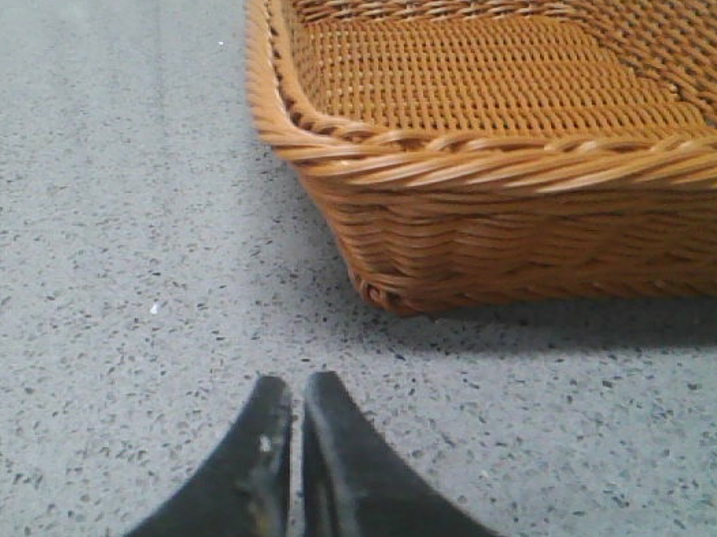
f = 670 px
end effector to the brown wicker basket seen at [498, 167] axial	4.7 centimetres.
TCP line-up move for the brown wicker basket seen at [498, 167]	Right: 4.6 centimetres, up: 4.0 centimetres.
